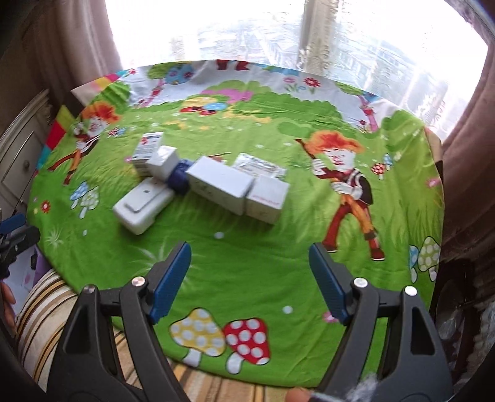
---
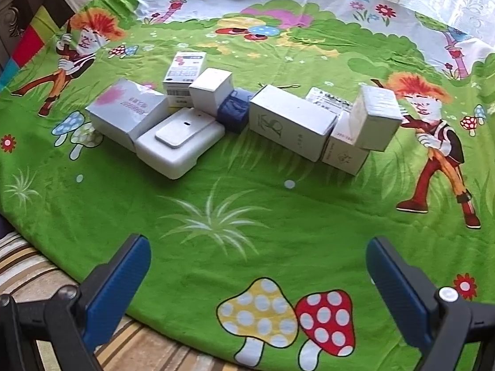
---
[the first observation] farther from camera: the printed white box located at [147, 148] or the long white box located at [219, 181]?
The more distant is the printed white box.
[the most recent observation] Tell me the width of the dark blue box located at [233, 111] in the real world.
Something like 3 cm.
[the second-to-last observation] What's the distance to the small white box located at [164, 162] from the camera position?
Roughly 24 cm.
